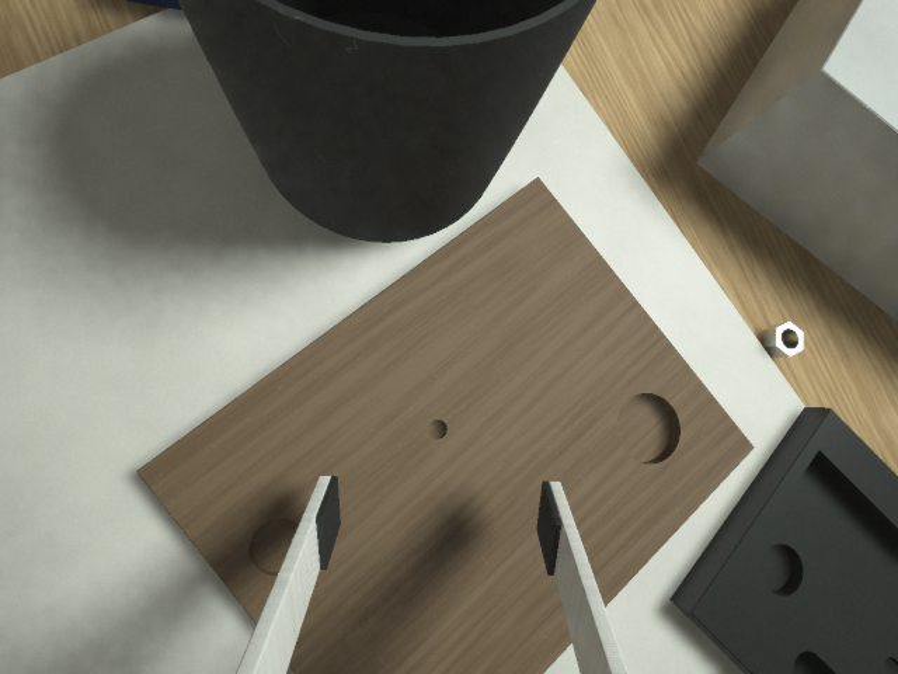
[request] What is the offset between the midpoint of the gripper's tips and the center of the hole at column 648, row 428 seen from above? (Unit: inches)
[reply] 4.1 inches
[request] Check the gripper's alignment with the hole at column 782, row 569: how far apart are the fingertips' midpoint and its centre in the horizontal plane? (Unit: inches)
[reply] 6.5 inches
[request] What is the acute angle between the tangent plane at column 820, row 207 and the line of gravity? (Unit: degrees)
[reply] 0°
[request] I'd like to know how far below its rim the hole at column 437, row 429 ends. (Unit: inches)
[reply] 0.2 inches
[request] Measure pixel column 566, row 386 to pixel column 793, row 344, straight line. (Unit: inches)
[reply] 5.2 inches
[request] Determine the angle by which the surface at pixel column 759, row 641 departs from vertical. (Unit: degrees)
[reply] 90°
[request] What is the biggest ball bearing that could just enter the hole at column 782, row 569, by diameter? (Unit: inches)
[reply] 0.9 inches
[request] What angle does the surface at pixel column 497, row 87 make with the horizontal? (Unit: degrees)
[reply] 90°
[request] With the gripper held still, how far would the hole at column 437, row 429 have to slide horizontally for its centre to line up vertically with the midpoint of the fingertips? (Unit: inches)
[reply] 1.0 inches
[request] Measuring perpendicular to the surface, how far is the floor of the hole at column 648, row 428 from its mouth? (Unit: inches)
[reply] 0.3 inches
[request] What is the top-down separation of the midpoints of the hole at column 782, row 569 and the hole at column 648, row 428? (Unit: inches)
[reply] 3.4 inches
